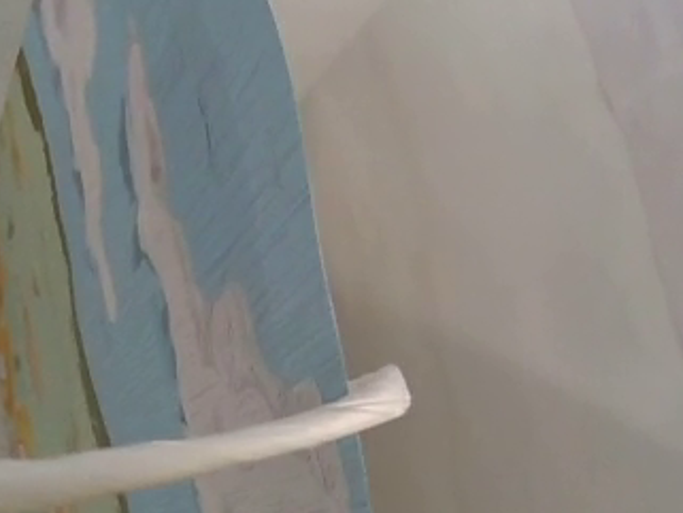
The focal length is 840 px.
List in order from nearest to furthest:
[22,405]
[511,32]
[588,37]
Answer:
[588,37], [511,32], [22,405]

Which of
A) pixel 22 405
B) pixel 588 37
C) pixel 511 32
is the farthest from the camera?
pixel 22 405

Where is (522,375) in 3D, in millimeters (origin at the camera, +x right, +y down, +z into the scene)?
(52, 35, 241)

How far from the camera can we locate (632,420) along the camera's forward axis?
0.695ft

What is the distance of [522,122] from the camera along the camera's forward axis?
23.8 cm

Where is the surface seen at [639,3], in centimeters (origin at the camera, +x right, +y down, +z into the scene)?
(7.0, -6.0, 20.5)

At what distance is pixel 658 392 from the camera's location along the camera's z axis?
0.674 ft

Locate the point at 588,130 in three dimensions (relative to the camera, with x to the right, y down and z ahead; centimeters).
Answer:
(6.3, -3.2, 22.0)

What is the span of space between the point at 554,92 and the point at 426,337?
0.289ft

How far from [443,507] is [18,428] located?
0.16 metres

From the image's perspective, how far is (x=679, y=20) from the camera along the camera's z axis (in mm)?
197

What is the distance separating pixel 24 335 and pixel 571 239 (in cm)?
17.2

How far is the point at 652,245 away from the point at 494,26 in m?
0.08

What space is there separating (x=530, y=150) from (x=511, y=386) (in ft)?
0.22

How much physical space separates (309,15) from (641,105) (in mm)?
121

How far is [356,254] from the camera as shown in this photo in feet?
0.99

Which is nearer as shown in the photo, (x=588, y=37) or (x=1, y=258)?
(x=588, y=37)

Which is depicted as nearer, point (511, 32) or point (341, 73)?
point (511, 32)

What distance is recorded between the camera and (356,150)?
298mm

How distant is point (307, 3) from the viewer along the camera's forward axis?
0.28 meters

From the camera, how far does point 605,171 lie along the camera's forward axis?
0.22 m

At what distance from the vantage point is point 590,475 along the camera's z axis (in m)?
0.22
